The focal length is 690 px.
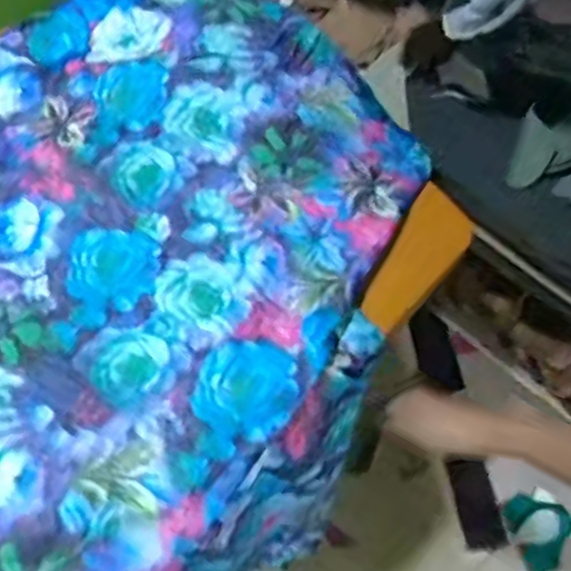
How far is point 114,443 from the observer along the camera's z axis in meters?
0.472

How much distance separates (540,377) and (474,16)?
2.098 feet

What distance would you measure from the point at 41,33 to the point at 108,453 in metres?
0.396

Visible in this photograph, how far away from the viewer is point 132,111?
60.6 centimetres

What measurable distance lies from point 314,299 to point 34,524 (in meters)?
0.244

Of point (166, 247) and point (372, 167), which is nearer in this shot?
point (166, 247)

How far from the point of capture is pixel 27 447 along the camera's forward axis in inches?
18.46

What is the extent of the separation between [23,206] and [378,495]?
34.10 inches

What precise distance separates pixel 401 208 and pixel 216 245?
0.164 metres

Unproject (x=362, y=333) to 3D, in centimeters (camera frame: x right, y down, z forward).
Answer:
(5.8, 3.5, 54.7)

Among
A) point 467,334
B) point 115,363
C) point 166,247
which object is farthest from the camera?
point 467,334

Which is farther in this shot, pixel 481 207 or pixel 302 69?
pixel 481 207

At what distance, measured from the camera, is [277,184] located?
58.8 cm

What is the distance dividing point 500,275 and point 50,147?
1.716 feet

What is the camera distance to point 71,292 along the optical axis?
534mm

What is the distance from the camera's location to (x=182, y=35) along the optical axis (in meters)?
0.624

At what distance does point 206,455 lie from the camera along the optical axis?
484 mm

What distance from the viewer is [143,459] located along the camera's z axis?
0.474m

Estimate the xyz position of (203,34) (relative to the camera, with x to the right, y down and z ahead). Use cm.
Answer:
(-7.7, -23.6, 62.2)

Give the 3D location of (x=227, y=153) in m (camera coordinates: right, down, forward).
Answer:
(-0.051, -0.116, 0.592)

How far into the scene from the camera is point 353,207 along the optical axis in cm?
59.1

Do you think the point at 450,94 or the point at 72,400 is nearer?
the point at 72,400

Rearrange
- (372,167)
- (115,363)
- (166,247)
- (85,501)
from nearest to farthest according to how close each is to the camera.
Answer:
(85,501)
(115,363)
(166,247)
(372,167)
